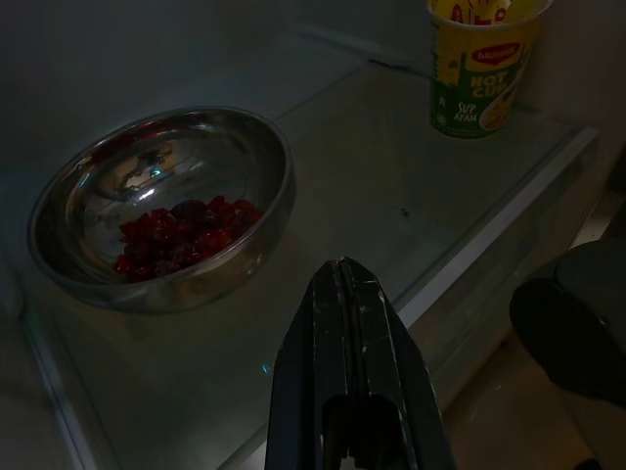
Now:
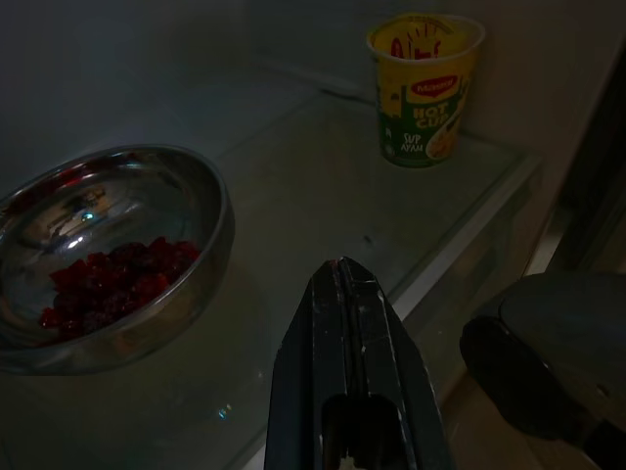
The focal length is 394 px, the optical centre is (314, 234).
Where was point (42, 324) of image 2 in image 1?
[117, 269]
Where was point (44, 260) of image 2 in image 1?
[116, 211]
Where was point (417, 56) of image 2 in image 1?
[477, 23]
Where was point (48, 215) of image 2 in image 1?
[122, 168]
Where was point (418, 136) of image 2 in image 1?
[473, 105]
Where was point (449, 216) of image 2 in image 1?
[500, 187]
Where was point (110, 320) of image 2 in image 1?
[178, 267]
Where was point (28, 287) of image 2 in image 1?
[104, 234]
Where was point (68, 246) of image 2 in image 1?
[139, 199]
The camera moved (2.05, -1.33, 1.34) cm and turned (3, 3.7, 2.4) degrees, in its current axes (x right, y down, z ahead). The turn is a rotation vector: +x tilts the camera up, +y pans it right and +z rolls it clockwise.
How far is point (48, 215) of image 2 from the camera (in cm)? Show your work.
Match in image 1: (122, 168)
Lens distortion: small
With the camera's turn undone = (122, 168) rotated by (-3, -3.7, -2.4) degrees = (89, 196)
Disparity in x = 89 - 48 = 41 px
Pixels from centre = 89 - 314 = -225 px
Depth = (focal length * move right - pixels from centre * move ahead) / disparity = (394 * 2.05 - (-225) * 1.34) / 41 = (807.7 - (-301.5)) / 41 = 1109.2 / 41 = 27.1 cm
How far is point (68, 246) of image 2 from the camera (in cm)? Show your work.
Match in image 1: (139, 199)
Lens distortion: small
With the camera's turn undone = (139, 199) rotated by (-3, -3.7, -2.4) degrees = (107, 227)
Disparity in x = 107 - 68 = 39 px
Pixels from centre = 107 - 314 = -207 px
Depth = (focal length * move right - pixels from centre * move ahead) / disparity = (394 * 2.05 - (-207) * 1.34) / 39 = (807.7 - (-277.38)) / 39 = 1085.08 / 39 = 27.8 cm
